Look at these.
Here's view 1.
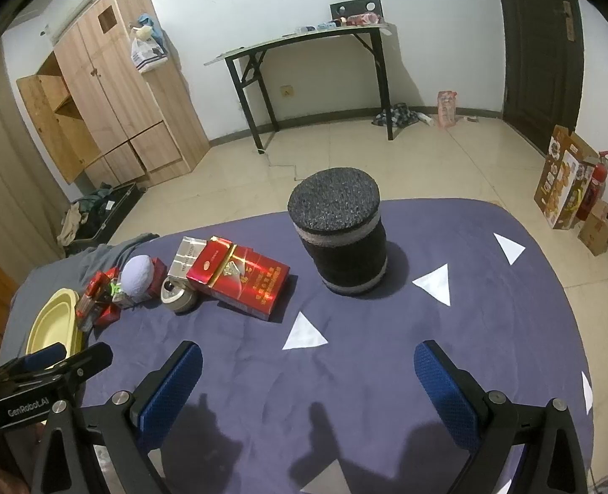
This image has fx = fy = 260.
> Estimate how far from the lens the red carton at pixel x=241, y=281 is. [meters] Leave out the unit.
0.256
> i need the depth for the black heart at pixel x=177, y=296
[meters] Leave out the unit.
0.286
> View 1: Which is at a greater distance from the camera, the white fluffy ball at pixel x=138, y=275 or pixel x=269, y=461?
white fluffy ball at pixel x=138, y=275
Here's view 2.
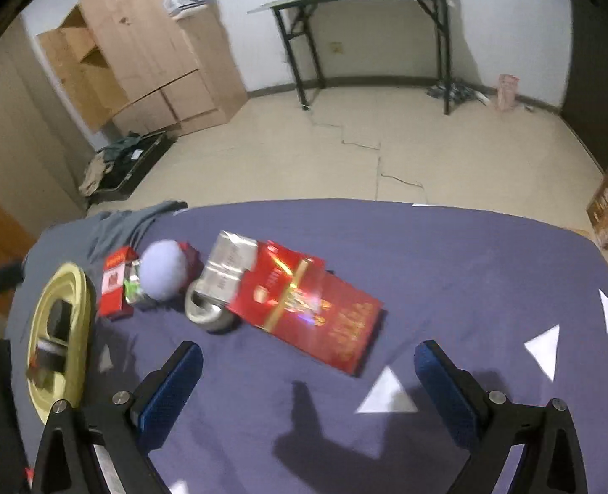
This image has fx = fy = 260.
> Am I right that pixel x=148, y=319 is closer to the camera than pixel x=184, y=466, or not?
No
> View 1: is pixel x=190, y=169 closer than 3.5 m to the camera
Yes
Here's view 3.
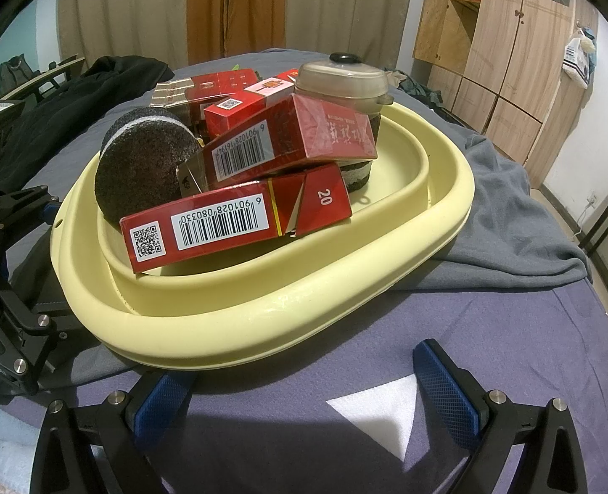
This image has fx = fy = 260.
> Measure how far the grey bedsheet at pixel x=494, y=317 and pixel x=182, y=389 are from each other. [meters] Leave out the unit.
0.171
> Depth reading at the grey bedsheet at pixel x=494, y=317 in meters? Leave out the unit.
0.124
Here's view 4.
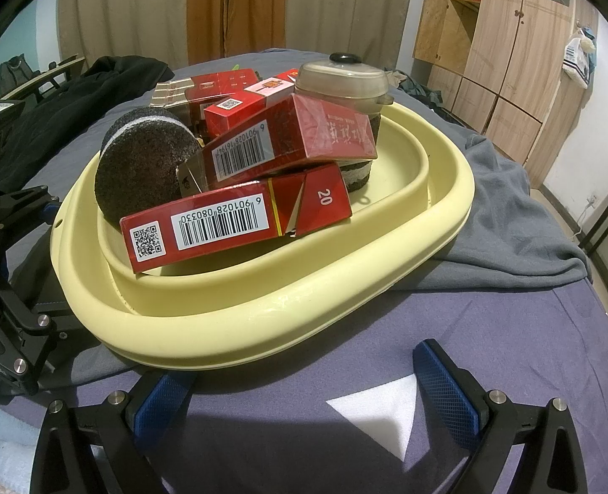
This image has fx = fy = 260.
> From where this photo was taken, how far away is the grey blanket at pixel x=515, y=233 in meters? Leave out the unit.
0.160
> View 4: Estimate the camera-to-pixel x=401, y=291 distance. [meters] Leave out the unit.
0.138
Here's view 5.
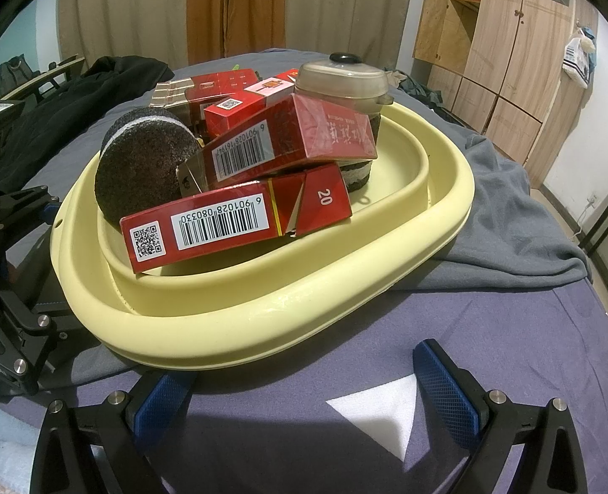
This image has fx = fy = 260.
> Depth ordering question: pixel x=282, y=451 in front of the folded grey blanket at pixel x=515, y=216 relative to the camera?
Yes
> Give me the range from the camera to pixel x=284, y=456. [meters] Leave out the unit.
0.080
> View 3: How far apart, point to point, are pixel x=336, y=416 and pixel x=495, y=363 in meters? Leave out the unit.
0.093
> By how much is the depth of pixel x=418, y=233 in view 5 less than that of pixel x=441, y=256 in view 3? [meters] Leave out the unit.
0.045
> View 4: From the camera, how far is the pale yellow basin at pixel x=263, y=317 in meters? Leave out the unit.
0.070
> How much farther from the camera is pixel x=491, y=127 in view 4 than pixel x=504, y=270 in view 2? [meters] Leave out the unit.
1.078
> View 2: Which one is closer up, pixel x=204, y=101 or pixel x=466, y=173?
pixel x=466, y=173
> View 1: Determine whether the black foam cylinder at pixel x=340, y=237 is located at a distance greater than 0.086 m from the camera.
Yes
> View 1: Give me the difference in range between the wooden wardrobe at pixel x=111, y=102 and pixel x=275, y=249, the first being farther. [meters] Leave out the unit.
1.047
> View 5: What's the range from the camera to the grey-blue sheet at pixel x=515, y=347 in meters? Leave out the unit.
0.110
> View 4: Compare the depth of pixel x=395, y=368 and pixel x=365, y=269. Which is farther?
pixel x=395, y=368
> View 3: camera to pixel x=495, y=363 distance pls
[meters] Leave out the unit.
0.104
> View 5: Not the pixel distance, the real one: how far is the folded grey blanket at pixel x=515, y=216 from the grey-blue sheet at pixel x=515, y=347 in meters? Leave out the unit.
0.118
